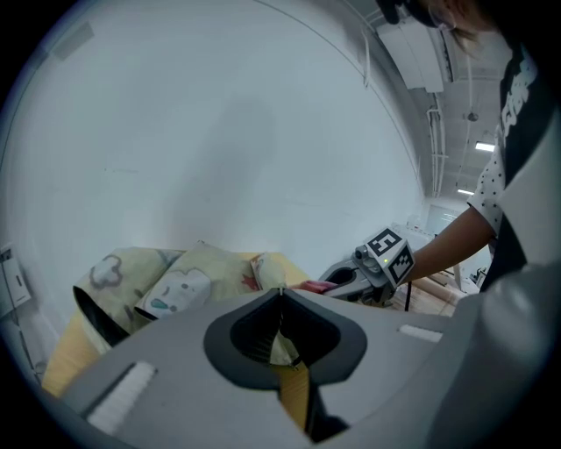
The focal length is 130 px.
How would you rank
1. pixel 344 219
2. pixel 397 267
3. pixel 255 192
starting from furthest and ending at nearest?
pixel 344 219 > pixel 255 192 > pixel 397 267

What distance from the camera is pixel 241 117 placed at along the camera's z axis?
38.6cm

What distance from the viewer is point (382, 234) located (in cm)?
22.5

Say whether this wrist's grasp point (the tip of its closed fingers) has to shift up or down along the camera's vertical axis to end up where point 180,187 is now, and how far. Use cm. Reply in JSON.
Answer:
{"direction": "up", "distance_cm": 17.0}

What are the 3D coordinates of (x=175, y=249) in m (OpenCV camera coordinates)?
(-0.378, 0.095, 0.400)

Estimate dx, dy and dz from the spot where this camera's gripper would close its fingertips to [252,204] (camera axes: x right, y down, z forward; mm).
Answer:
(-114, -125, 389)

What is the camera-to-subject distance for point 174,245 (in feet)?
1.297

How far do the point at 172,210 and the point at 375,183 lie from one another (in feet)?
4.229

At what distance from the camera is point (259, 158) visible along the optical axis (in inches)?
18.17

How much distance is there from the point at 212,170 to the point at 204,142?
9.8cm

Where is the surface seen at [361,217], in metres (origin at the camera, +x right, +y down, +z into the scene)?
(0.614, -0.041, 0.910)

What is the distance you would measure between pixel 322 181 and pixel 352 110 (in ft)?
1.843

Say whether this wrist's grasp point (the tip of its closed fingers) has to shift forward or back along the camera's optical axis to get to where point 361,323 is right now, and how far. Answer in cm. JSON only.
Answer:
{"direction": "back", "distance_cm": 5.8}

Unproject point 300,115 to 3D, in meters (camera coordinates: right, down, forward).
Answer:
(0.087, -0.476, 0.484)

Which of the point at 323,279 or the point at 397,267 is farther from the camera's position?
the point at 323,279

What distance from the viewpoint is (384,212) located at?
1.147 meters

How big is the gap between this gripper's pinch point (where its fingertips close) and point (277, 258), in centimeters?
46.1

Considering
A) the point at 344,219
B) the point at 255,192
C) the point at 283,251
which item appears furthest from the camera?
the point at 344,219

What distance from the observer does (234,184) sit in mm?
445

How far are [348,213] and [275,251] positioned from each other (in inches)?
21.32

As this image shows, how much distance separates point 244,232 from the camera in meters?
0.513

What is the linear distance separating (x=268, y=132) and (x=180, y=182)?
364 millimetres

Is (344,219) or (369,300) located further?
(344,219)

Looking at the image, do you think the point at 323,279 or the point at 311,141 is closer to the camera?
the point at 323,279

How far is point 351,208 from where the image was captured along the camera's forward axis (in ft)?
2.647

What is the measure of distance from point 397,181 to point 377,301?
167.3cm

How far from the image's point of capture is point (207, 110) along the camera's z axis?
0.327 m
